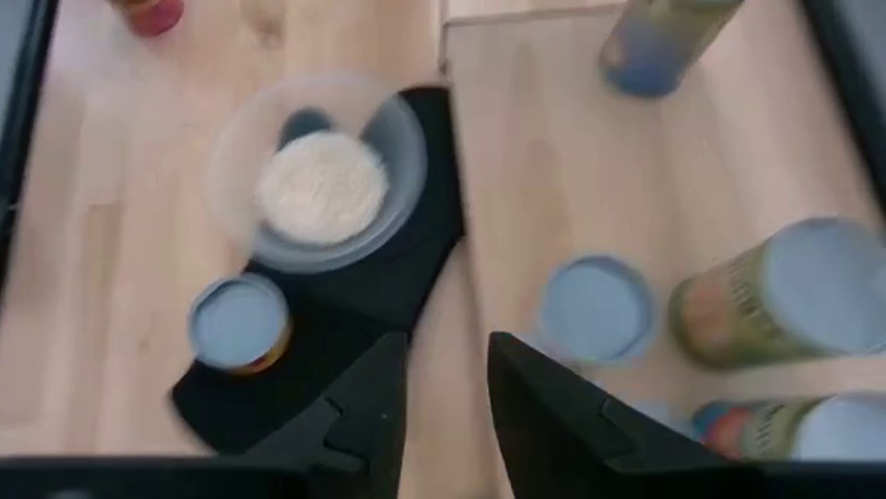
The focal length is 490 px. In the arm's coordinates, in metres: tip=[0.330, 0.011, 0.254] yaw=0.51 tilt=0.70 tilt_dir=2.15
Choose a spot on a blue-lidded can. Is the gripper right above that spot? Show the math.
Blue-lidded can: pixel (669, 26)
Spot straight below the gripper: (434, 410)
Offset right in the picture ~ 0.156 m
Offset up in the picture ~ 0.234 m
Picture right, in the arm's axes = (cos(yaw), sin(yaw)) = (cos(0.51), sin(0.51)) = (0.873, 0.488)
Picture up, in the arm's axes = (-sin(yaw), cos(yaw)) = (-0.488, 0.873)
Move = offset right * picture right + offset up * picture up = 0.156 * (0.873, 0.488) + 0.234 * (-0.488, 0.873) = (0.022, 0.280) m
New position = tip + move = (0.330, 0.011) + (0.022, 0.280) = (0.352, 0.291) m
Length of the move = sqrt(0.022**2 + 0.280**2) = 0.281 m
Lined up (within 0.02 m)? 0.281 >= 0.02, so no
